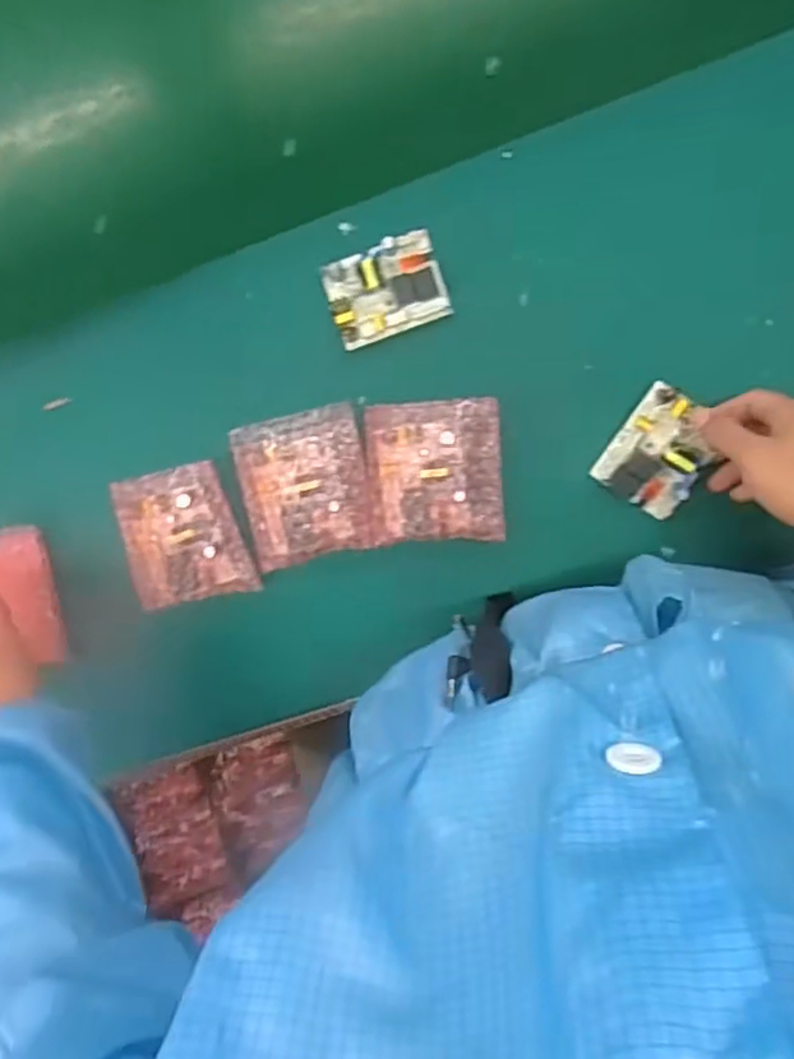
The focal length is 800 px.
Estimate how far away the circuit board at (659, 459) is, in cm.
56.5
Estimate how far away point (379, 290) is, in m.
0.56
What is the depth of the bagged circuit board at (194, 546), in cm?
59.5
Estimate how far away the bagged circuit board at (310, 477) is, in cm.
58.4
